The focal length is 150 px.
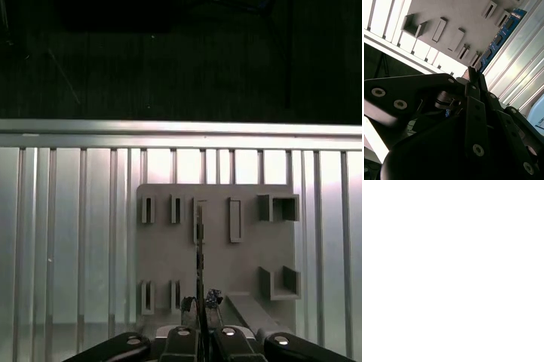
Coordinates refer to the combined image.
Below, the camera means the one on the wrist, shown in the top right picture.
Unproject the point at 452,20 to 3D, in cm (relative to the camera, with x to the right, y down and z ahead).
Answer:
(-0.4, -15.9, 34.0)

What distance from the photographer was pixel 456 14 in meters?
0.332

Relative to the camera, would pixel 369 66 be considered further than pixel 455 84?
Yes

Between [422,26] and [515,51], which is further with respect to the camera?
[515,51]

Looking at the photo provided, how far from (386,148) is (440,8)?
336mm

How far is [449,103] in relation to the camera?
11.1 centimetres

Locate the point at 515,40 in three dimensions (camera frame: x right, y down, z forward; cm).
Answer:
(15.0, -12.1, 34.9)

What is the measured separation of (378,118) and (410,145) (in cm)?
2.2

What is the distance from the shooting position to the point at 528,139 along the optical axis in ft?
0.327

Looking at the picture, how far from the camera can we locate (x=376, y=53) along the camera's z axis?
4.319ft

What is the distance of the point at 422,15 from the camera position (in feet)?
1.126

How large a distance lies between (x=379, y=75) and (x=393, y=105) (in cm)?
147.0

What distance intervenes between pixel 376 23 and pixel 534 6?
369 mm

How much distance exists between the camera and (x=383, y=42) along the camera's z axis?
0.398 metres

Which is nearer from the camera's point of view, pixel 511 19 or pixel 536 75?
pixel 511 19

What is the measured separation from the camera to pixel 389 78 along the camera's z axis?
87 mm

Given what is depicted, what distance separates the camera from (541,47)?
34.8 cm
